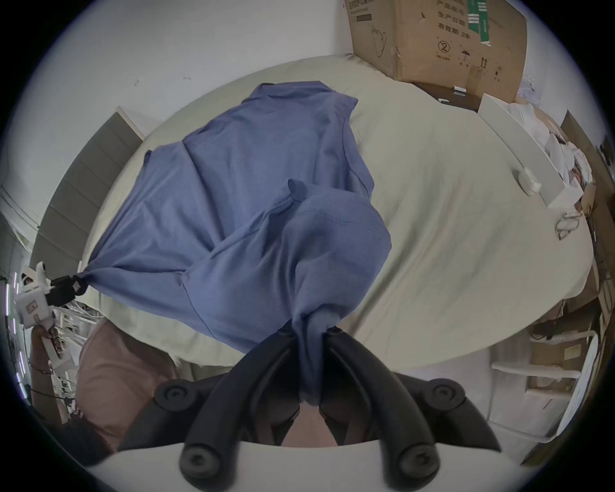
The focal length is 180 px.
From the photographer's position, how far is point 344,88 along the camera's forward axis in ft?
1.029

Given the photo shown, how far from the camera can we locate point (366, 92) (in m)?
0.292

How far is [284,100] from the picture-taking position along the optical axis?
0.997 ft

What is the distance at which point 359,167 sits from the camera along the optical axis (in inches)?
7.95

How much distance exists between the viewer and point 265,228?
0.630ft

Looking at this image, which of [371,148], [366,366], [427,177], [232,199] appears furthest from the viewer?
[232,199]

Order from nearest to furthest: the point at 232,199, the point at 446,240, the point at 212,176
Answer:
1. the point at 446,240
2. the point at 232,199
3. the point at 212,176

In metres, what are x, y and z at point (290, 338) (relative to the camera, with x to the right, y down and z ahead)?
(-0.008, 0.046, 0.083)

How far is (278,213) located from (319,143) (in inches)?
5.11

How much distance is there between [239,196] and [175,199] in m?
0.143

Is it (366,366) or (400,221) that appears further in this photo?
(400,221)

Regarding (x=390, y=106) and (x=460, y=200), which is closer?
(x=460, y=200)

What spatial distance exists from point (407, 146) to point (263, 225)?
0.217 meters

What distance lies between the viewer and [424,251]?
0.151 metres

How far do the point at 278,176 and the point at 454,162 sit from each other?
0.245 m

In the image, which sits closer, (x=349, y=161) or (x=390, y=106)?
(x=349, y=161)

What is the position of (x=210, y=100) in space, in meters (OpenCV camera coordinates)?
(-0.421, -0.635, 0.551)

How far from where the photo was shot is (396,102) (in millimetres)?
258

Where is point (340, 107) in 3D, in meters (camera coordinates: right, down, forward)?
(0.059, -0.251, 0.264)

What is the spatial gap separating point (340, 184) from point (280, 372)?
0.660 feet

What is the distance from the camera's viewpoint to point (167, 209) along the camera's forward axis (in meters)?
0.260

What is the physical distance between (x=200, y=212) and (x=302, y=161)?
0.546 ft

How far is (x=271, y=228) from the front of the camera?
0.194m
